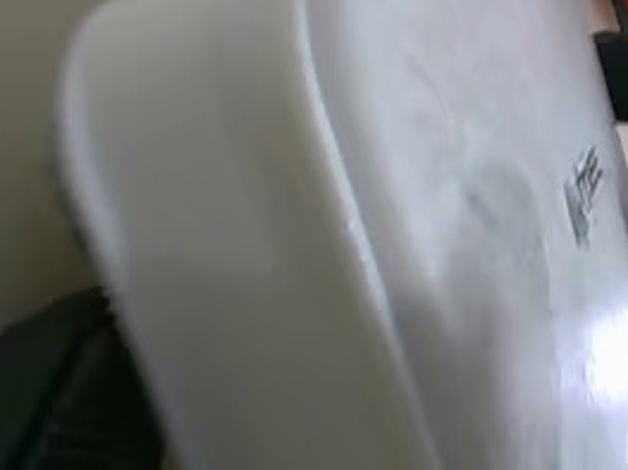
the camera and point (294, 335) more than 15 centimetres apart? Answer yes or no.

no

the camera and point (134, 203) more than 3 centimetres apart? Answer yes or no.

yes

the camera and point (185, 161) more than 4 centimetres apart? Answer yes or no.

yes

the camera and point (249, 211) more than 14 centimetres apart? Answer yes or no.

no

